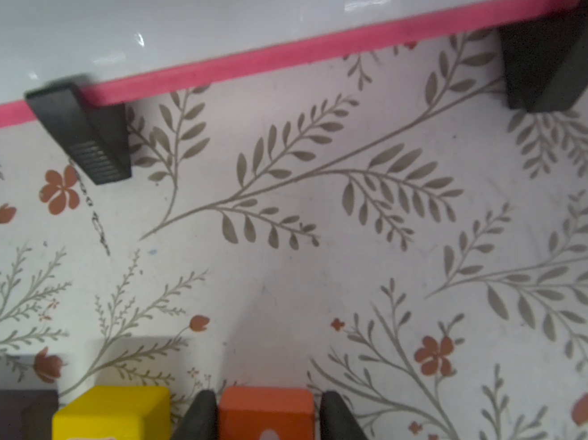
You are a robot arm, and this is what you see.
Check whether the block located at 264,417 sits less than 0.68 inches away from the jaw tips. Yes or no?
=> yes
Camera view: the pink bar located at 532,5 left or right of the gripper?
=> To bring the tool in line with the pink bar located at 532,5, nudge it right.
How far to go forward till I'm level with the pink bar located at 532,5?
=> For the fingertips to be even with the pink bar located at 532,5, the arm must advance 34 millimeters.
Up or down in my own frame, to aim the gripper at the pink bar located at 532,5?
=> To aim directly at the pink bar located at 532,5, the end effector must shift, in its own frame, up.
